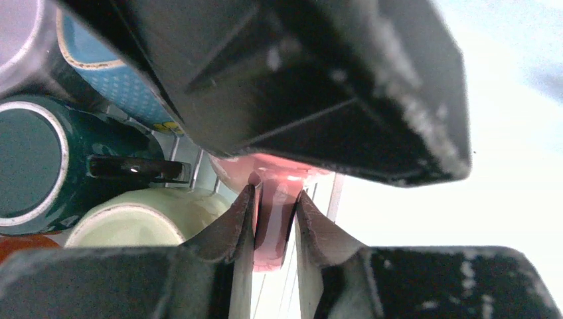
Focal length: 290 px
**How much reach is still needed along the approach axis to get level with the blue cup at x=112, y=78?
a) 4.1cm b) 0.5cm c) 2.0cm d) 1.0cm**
a

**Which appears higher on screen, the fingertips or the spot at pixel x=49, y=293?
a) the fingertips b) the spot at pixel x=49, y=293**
a

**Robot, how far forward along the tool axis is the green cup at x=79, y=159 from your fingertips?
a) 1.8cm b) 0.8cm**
a

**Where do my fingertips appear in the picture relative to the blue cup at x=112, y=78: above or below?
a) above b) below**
b

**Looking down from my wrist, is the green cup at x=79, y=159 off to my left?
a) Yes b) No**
a

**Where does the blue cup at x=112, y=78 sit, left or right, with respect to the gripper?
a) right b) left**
b

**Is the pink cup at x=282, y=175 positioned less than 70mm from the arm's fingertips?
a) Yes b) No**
a

